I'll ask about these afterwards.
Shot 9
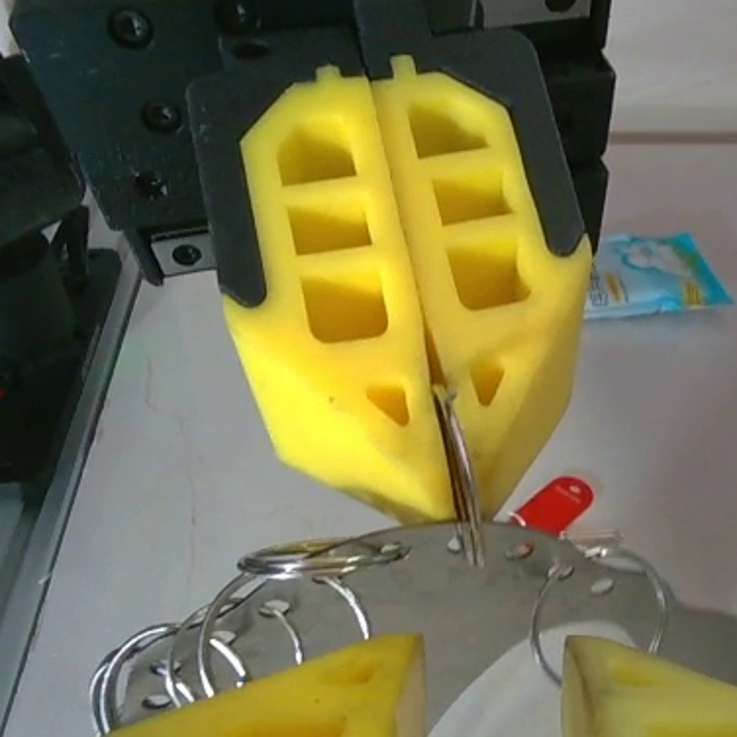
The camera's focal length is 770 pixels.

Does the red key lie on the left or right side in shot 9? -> right
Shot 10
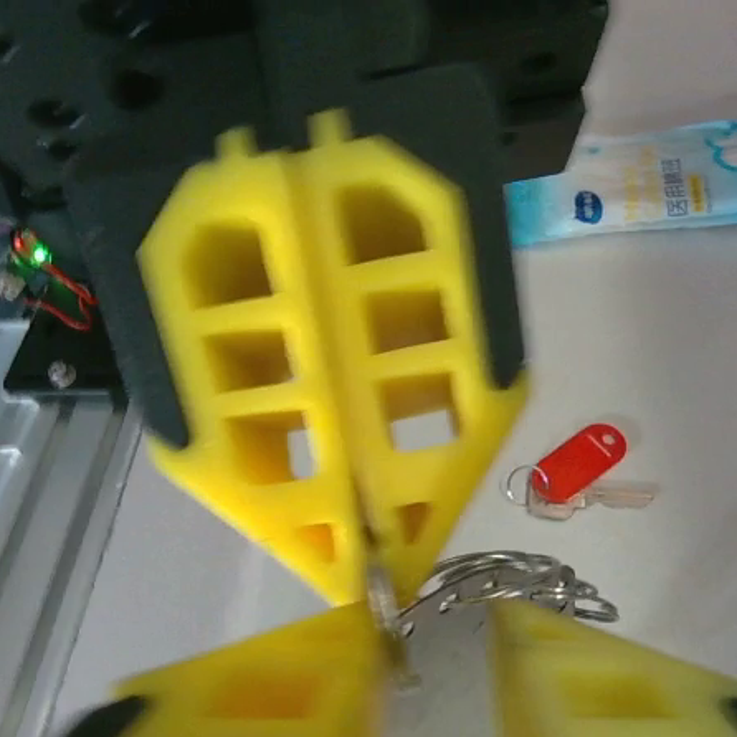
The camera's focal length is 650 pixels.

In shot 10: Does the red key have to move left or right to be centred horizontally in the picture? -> left
